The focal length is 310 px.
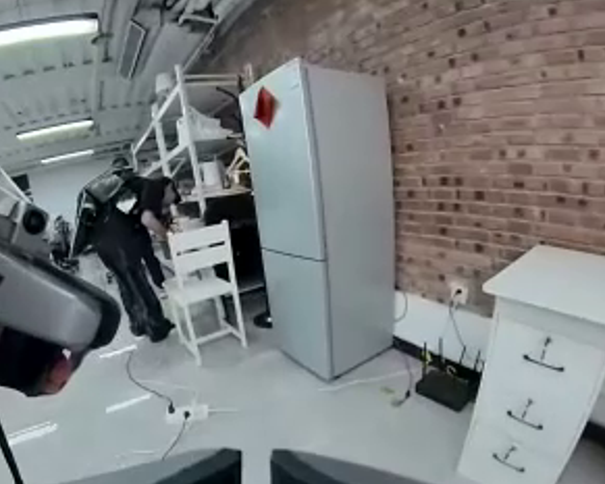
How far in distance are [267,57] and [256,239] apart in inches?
58.38

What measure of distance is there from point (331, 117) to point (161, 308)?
1731 mm

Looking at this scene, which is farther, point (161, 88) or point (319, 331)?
point (161, 88)

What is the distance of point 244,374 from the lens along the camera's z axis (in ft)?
5.517

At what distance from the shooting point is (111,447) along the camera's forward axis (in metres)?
1.087

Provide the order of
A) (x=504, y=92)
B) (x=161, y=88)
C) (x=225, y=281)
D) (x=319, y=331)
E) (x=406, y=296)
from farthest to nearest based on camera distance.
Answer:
(x=161, y=88) > (x=225, y=281) > (x=406, y=296) > (x=319, y=331) > (x=504, y=92)

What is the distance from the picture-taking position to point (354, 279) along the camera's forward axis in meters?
1.584

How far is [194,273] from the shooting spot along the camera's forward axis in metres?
2.213

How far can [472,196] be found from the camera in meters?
1.394

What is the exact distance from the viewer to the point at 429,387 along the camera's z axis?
1.425 metres

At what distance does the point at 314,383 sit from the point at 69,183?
5439 millimetres

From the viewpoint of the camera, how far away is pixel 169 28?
8.252ft

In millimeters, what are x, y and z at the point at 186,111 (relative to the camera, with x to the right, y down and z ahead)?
(-832, -998, 2194)

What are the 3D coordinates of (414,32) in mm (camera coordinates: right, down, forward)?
(562, -1025, 1418)

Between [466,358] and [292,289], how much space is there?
38.57 inches

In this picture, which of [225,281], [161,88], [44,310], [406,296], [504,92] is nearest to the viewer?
[44,310]

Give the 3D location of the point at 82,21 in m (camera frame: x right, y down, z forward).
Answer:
(-1.616, -1.815, 1.892)

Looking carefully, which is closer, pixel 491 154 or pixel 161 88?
pixel 491 154

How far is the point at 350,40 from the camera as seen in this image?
1733mm

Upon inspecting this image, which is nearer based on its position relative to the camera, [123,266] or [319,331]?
[319,331]

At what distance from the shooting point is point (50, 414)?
49.94 inches

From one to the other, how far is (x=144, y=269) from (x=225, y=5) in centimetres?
216.3

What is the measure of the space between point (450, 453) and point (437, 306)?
763mm
